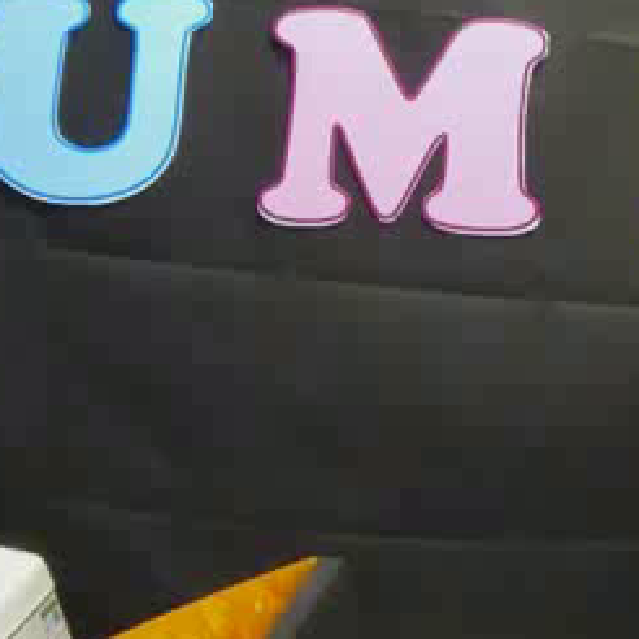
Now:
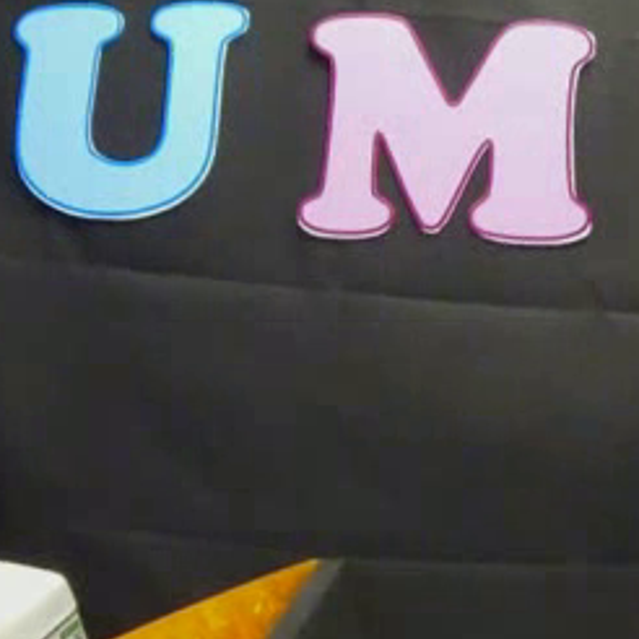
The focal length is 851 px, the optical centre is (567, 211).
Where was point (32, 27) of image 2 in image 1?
out of view
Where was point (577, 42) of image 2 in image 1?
[532, 40]
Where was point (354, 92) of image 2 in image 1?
[314, 84]
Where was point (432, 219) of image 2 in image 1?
[387, 209]
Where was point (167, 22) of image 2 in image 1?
[133, 10]
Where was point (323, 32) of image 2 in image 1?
[285, 24]
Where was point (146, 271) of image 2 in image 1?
[110, 255]
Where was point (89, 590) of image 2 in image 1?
[63, 569]
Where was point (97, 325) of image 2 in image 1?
[62, 309]
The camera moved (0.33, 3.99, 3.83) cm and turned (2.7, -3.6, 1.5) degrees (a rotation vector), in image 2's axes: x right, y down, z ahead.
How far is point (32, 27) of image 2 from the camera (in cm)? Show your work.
In image 1: out of view, so can't triangulate
Depth ≈ 91.2 cm
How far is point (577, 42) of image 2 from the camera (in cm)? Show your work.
In image 1: (532, 40)
Lens distortion: too large to triangulate
Depth ≈ 101.0 cm
